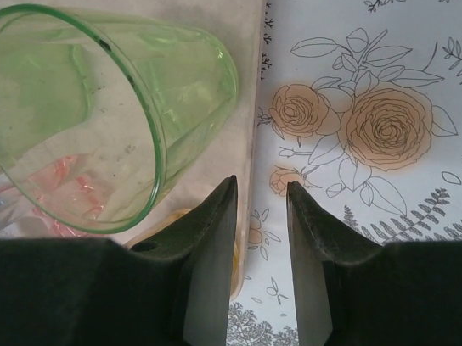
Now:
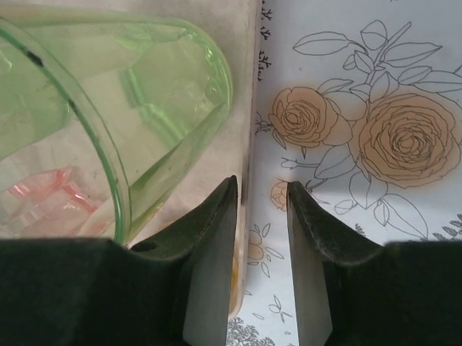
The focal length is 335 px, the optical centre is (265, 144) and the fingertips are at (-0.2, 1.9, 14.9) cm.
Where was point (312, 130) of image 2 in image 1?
[307, 121]
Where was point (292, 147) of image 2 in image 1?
[289, 137]
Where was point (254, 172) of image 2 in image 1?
[256, 161]
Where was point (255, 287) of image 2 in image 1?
[254, 270]
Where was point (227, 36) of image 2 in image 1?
[234, 41]
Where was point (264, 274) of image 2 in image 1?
[263, 257]
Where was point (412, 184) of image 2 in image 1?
[392, 167]
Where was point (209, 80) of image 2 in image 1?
[218, 77]
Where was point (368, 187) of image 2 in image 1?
[354, 171]
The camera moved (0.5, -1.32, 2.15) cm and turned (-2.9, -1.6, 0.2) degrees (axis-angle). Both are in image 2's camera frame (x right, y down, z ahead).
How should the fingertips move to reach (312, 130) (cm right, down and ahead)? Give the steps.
Match in image 1: (307, 121)
Lens distortion: small
Corrected for the turn = (307, 121) rotated by (2.9, 1.6, -0.2) degrees = (317, 104)
Parallax in y = 104 − 130 = -26 px
Pixels from centre = 104 − 144 = -40 px
Depth = (focal length × move down − pixels from centre × move ahead) / parallax = (335 × (-1.32) − (-40) × 2.15) / (-26) = (-442.2 − (-86)) / (-26) = -356.2 / (-26) = 13.7 cm
Right of the camera = (x − centre x) × depth / focal length = (312 − 265) × 13.7 / 335 = 1.9 cm
Down from the camera = (y − centre y) × depth / focal length = (130 − 144) × 13.7 / 335 = -0.6 cm
Offset = (right, down, depth) − fingertips = (1.9, -0.6, 13.7) − (-0.2, 1.9, 14.9) = (2.1, -2.5, -1.2) cm
Between the fingers? no
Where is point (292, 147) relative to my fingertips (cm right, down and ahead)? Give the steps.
Match in image 1: (289, 137)
Lens distortion: small
Corrected for the turn = (289, 137) rotated by (2.9, 1.6, -0.2) degrees = (298, 120)
Parallax in y = 120 − 147 = -27 px
Pixels from centre = 120 − 144 = -24 px
Depth = (focal length × move down − pixels from centre × move ahead) / parallax = (335 × (-1.32) − (-24) × 2.15) / (-27) = (-442.2 − (-51.6)) / (-27) = -390.6 / (-27) = 14.5 cm
Right of the camera = (x − centre x) × depth / focal length = (292 − 265) × 14.5 / 335 = 1.2 cm
Down from the camera = (y − centre y) × depth / focal length = (147 − 144) × 14.5 / 335 = 0.1 cm
Offset = (right, down, depth) − fingertips = (1.2, 0.1, 14.5) − (-0.2, 1.9, 14.9) = (1.4, -1.8, -0.4) cm
Between the fingers? maybe
